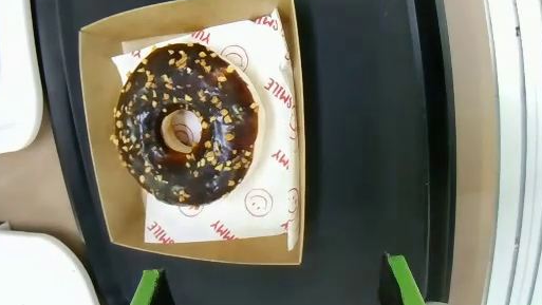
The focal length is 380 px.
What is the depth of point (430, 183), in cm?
20.7
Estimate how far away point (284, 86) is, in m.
0.202
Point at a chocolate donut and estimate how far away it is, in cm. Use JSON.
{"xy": [184, 77], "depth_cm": 19.7}
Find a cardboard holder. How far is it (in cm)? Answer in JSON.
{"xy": [188, 15], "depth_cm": 20.2}
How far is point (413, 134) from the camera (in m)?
0.203
